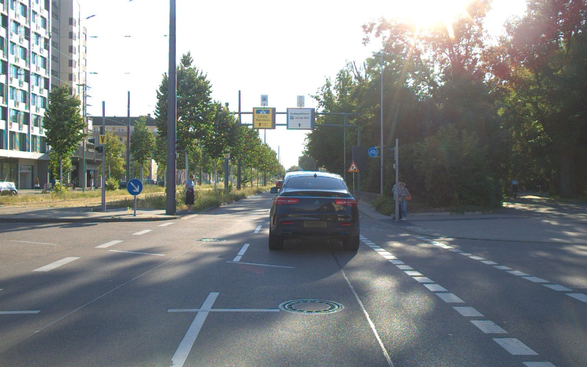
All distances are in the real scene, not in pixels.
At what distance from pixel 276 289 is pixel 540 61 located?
141 feet

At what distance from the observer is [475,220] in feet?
72.5

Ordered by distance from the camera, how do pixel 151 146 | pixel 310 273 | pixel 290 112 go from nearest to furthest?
1. pixel 310 273
2. pixel 290 112
3. pixel 151 146

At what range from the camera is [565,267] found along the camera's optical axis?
9756mm

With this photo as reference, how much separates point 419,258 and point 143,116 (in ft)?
174

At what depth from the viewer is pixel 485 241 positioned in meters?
14.6

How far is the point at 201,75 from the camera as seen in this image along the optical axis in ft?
95.4

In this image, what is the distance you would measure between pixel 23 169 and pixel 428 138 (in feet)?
220

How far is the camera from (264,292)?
286 inches

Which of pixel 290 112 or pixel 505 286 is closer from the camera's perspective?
pixel 505 286

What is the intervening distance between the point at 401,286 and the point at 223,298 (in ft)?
8.61

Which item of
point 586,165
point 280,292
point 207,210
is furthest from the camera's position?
point 586,165

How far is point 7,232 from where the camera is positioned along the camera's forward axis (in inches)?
579

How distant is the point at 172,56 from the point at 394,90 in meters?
20.4

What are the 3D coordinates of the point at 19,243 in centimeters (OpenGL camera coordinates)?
(-610, -128, -1219)

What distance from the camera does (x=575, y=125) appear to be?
4669cm

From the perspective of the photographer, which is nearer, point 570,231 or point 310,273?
point 310,273

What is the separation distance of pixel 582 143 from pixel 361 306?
52066mm

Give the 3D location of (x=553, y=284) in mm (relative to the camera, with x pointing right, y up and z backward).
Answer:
(3860, -1430, -7930)

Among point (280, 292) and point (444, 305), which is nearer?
point (444, 305)

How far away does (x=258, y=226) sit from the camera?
18.5 meters

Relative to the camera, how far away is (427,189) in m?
27.8

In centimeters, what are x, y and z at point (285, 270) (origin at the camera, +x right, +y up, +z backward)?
(-14, -140, -914)
